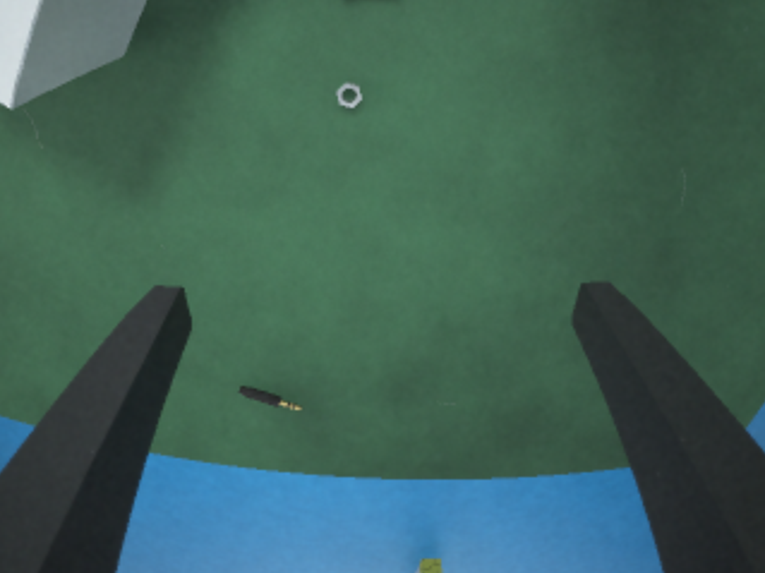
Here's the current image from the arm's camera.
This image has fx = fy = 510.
The plug - right of the hand or not?
Answer: No
vertical distance from gripper axis to the plug (tool frame) (inches)?
Answer: 6.5 down
Quick one: gripper-relative move to the nut, all three components (inches)?
Answer: 0.3 to the left, 0.6 up, 4.7 forward
Along the approach vector, what's the offset from the TCP to the plug (inches)? Number only.
Answer: 4.5
